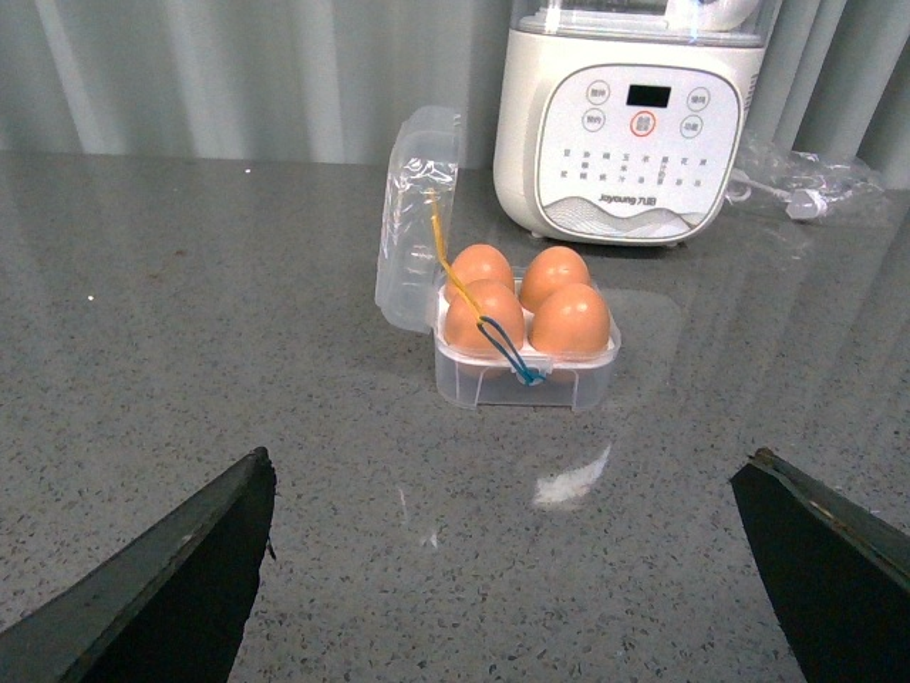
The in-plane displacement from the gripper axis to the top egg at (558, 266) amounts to 5 centimeters to the right and 5 centimeters down.
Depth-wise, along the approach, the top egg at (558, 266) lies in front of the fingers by 23 centimeters.
